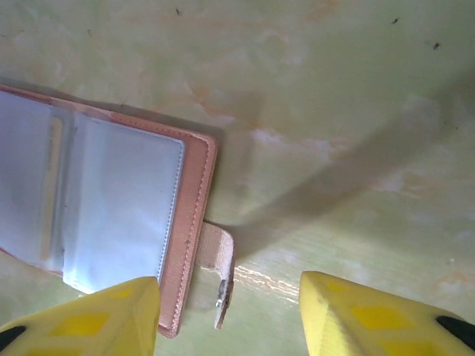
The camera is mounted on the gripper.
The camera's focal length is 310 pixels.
Operator: Stitching this image onto the left end of a panorama, would the holder at (125, 199) sit nearer the stitch line than the far edge?
Robot: no
Operator: If someone looks at this photo as it is, which side, left or right, should they search for the holder at (125, 199)?
Robot: left
